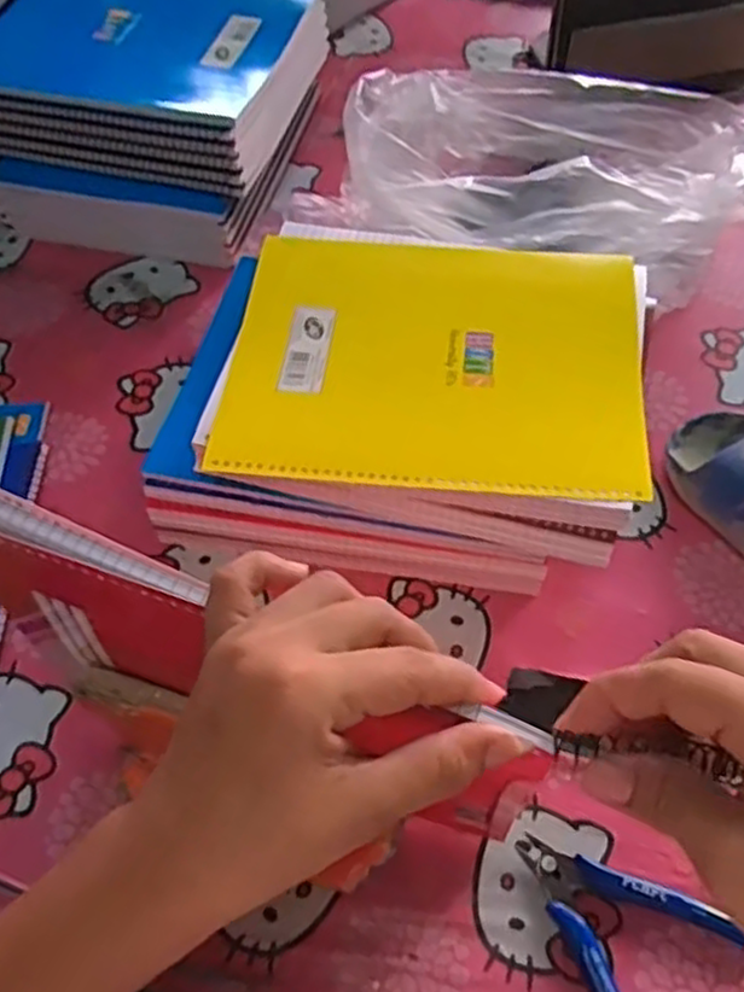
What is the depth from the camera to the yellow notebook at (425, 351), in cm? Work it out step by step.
Edges: (233, 354), (642, 380)
Actual size parallel to the image plane: about 25.6 cm
Size in pixels = sqrt((642 - 233)^2 + (380 - 354)^2) = 410 px
Focal length: about 840 px
Distance = focal length * actual size / size in pixels = 840 * 25.6 / 410 = 52.4 cm
